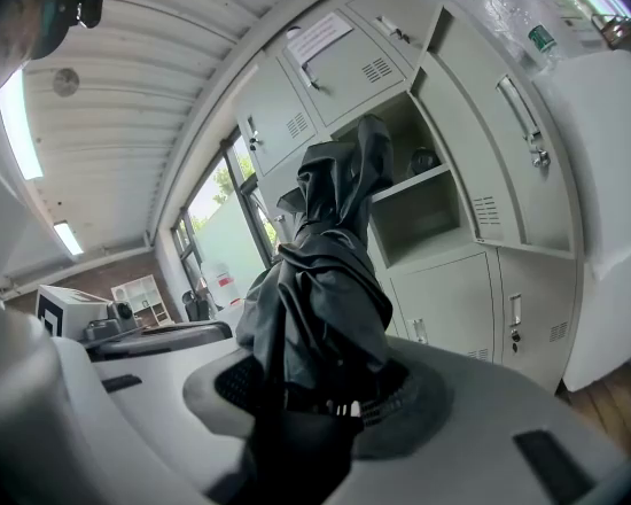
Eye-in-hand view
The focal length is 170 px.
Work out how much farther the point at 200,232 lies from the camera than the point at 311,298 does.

236 cm

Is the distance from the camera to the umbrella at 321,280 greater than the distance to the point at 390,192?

no

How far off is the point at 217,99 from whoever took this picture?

117 cm

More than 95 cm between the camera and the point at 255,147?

no

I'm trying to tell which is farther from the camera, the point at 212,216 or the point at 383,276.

the point at 212,216

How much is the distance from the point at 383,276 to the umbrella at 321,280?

44 cm

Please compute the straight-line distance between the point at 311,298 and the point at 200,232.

299 cm

